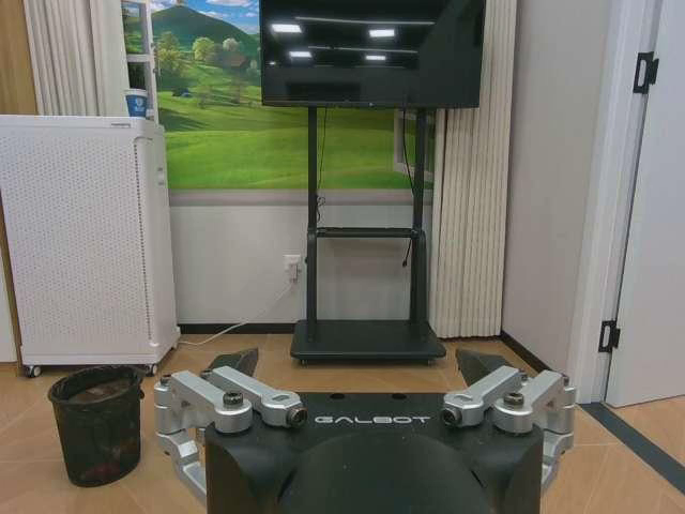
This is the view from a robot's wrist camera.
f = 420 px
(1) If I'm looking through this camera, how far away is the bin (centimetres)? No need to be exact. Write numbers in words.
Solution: one hundred nine centimetres
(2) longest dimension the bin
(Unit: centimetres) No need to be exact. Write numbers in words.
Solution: thirty-two centimetres
